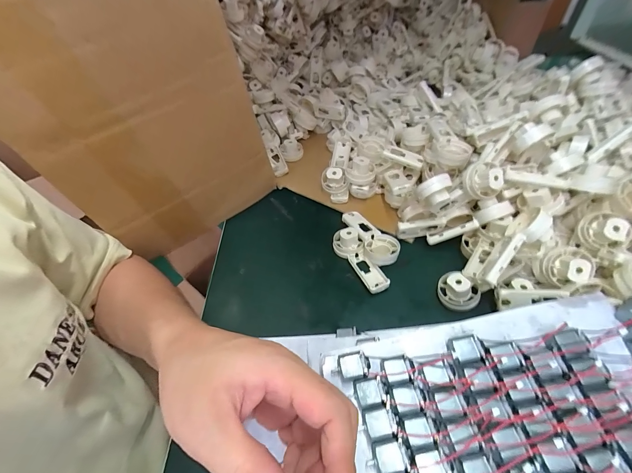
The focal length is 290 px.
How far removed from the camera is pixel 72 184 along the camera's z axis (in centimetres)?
27.9

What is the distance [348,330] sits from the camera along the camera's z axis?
277 mm

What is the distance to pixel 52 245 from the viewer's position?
23.6 centimetres

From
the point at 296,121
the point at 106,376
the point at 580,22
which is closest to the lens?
the point at 106,376

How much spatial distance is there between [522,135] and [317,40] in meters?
0.546

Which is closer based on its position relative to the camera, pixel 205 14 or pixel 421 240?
pixel 205 14

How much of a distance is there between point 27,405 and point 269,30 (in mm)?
676

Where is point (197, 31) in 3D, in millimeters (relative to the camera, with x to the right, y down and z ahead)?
(-103, -177, 247)

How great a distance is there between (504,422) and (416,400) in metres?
0.055

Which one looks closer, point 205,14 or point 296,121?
point 205,14

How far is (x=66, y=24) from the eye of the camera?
0.214 m

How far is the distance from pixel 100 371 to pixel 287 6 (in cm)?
68.9

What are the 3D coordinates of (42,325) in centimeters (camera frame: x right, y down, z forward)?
(-18.1, 5.9, 18.9)

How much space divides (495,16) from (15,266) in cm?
88.4

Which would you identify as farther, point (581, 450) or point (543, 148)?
point (543, 148)

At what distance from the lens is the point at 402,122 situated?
1.550 feet

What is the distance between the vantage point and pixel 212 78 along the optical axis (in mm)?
280

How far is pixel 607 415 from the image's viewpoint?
182 mm

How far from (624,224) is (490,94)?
0.911 ft

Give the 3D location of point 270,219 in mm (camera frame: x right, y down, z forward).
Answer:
(-64, -25, 407)

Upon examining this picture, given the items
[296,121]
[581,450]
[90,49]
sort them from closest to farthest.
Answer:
1. [581,450]
2. [90,49]
3. [296,121]

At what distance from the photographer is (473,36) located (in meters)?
0.559

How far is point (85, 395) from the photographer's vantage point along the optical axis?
0.734ft
